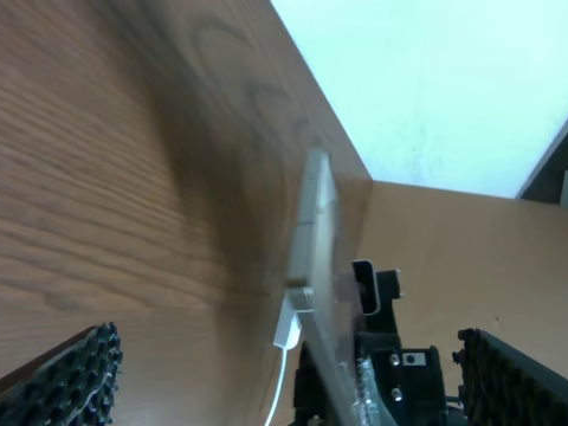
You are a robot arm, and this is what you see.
Find the distance between the point at column 353, row 31 and the camera. [mm] Reply in plain English.
Judging by eye, the point at column 353, row 31 is 460 millimeters from the camera.
Is it the case that the point at column 389, row 350 is closer to the camera than the point at column 453, row 250? True or false?
True.
Please report the distance between the lens and the point at column 389, row 179. [mm] Reply in plain English.
The point at column 389, row 179 has a depth from the camera of 1026 millimeters.
